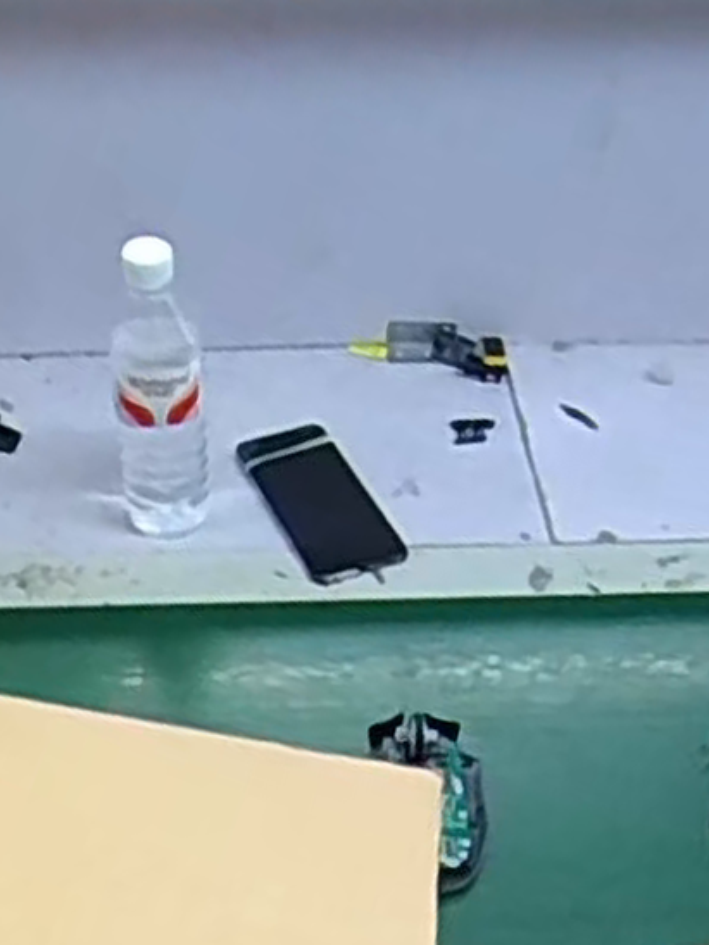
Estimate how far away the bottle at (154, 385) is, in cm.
91.6
